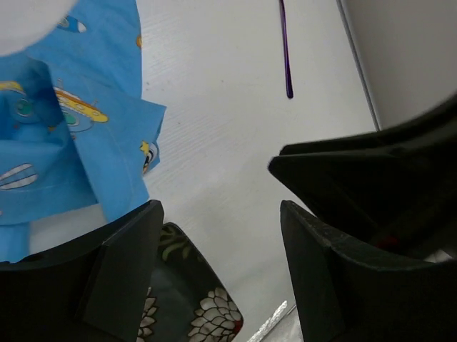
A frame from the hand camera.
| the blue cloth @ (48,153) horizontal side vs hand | Left. |
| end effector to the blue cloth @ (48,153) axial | 2.2 inches. |
